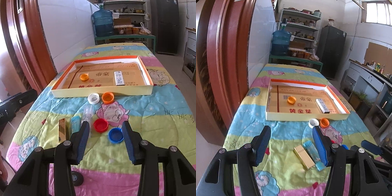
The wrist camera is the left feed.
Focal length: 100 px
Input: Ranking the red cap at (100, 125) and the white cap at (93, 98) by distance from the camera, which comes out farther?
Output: the white cap
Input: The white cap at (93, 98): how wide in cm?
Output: 3.4 centimetres
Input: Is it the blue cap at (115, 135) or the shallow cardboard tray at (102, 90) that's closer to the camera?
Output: the blue cap
